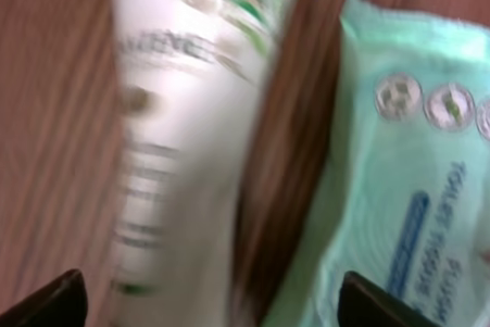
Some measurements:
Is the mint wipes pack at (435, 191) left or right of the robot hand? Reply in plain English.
The answer is right.

